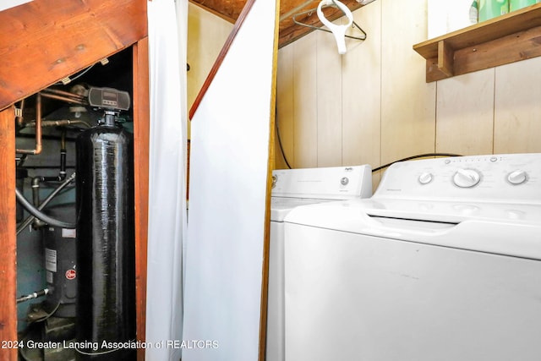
If you measured straight from the copper pipe at <59, 123> to the black electrical cord at <415, 157> with a ruler, what would you get? I need it in centimeters. A rough figure will do. Say it as you would aloud.
One hundred fifty-five centimetres.
Measure the digital display on tank at <108, 98> for me, longest side. I need it in centimeters. A rough figure will do. Say it as you would aloud.
Seventeen centimetres.
From this photo, how wide is the black electrical cord at <415, 157>? I need it in centimeters. A rough figure will do. Say it as you would aloud.
One centimetre.
Determine whether the copper pipe at <59, 123> is narrower than 6 centimetres.
Yes.
